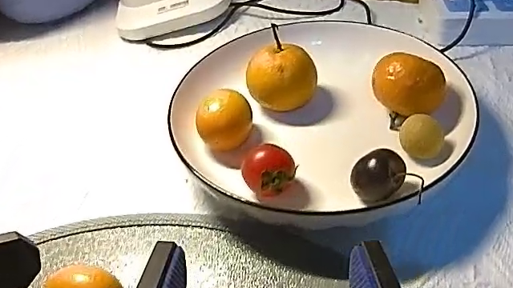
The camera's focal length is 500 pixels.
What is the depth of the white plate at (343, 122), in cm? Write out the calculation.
Physical size ~ 17.3 cm
Opposite edges: (170, 137), (477, 110)
Apparent size = sqrt((477 - 170)**2 + (137 - 110)**2) = 308 px
Distance = focal length * physical size / apparent size = 500 * 17.3 / 308 = 28.1 cm
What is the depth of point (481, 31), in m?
0.348
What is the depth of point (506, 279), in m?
0.203
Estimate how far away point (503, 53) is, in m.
0.343
